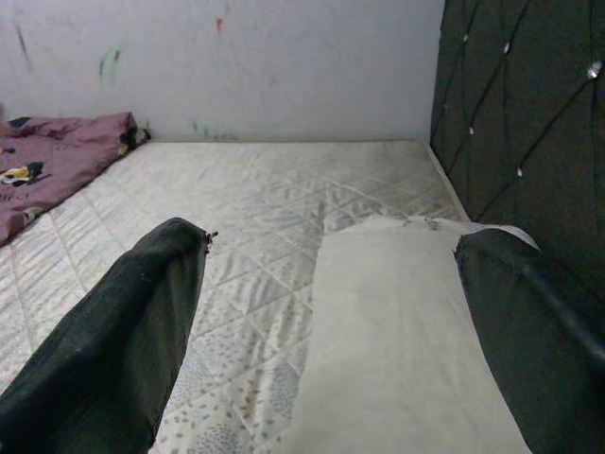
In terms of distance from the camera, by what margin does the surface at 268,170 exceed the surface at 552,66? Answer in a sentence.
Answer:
The surface at 268,170 is 63.2 cm farther back.
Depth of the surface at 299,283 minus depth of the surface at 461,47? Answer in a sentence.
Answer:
That's about -22.5 cm.
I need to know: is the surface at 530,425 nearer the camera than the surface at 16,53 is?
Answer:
yes
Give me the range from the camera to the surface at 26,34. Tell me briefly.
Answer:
Maybe 134.2 cm.
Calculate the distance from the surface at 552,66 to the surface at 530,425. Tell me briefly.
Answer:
About 59.2 cm apart.
